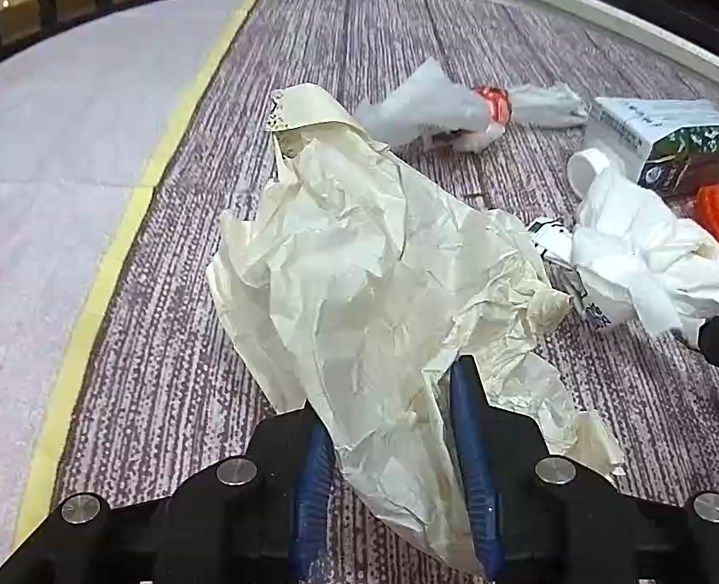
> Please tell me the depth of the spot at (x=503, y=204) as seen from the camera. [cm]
About 25.1 cm.
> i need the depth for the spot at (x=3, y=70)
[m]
It's 0.311 m away.
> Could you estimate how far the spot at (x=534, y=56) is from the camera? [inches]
About 15.4 in from the camera.
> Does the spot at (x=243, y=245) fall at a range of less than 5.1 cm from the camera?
no
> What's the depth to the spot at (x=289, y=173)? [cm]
The spot at (x=289, y=173) sits about 13.5 cm away.
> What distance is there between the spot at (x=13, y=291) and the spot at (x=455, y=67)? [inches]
They're about 12.6 in apart.
